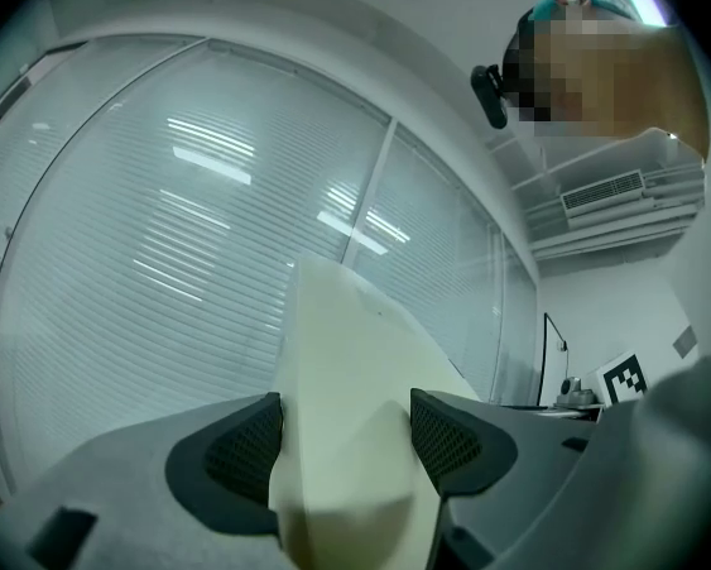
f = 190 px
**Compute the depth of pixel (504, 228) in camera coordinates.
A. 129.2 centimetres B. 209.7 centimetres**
A.

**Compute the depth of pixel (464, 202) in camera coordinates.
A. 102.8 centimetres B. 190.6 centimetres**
A.

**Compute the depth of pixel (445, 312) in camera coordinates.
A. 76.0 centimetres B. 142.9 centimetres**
A.

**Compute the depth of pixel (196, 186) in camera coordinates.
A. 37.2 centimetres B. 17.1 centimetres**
A.

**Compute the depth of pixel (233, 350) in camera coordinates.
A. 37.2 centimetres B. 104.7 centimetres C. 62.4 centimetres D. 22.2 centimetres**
A.

